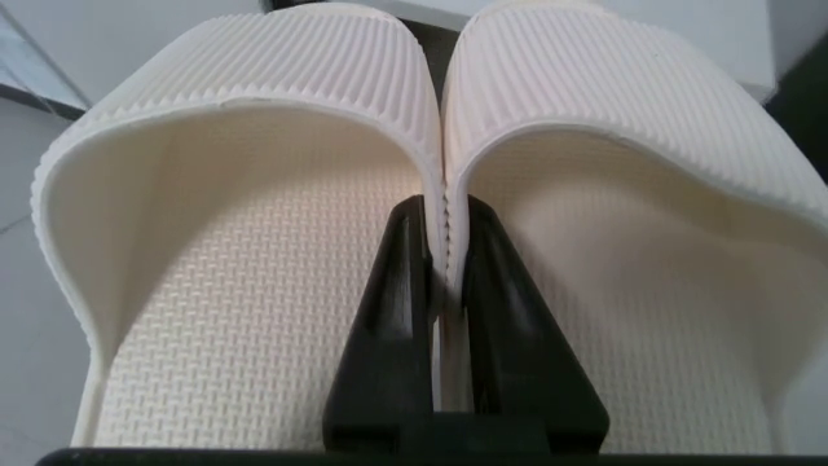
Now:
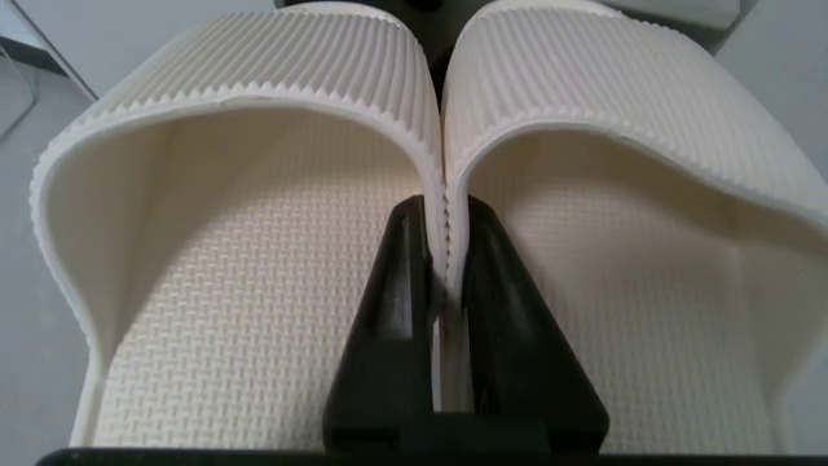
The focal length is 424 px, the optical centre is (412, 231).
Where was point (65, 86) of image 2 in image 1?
hidden
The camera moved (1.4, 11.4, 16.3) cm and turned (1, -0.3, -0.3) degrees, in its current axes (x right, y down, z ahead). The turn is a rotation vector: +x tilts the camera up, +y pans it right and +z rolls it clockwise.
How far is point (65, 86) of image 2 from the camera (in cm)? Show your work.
Same point in image 1: hidden, so can't triangulate
Depth ≈ 75.7 cm
